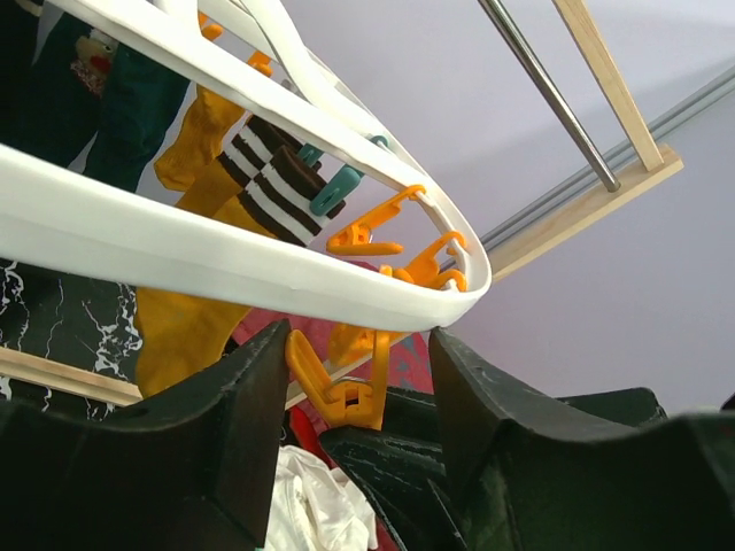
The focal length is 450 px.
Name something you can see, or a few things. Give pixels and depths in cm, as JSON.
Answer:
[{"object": "orange clip", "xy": [350, 385], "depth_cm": 15.8}]

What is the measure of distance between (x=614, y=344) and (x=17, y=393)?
3.024ft

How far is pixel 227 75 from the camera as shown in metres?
0.174

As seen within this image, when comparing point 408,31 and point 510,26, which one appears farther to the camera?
point 408,31

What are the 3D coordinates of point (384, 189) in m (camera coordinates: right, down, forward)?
(0.026, -0.157, 0.787)

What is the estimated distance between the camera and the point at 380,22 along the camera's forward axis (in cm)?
55.0

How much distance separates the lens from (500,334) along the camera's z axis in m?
0.944

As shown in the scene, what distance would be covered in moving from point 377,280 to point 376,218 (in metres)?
0.168

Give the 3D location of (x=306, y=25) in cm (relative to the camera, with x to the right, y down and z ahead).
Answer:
(-7.5, -30.3, 53.0)

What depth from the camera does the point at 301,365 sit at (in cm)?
14.8

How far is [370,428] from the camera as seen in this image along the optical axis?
0.155 metres

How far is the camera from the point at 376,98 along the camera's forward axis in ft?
2.089

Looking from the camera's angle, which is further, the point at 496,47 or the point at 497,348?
the point at 497,348

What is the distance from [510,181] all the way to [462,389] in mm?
835

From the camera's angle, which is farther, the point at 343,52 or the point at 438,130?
the point at 438,130

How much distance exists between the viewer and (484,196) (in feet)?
2.906

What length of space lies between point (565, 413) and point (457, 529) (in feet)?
0.353

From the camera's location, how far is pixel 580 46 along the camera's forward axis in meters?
0.277
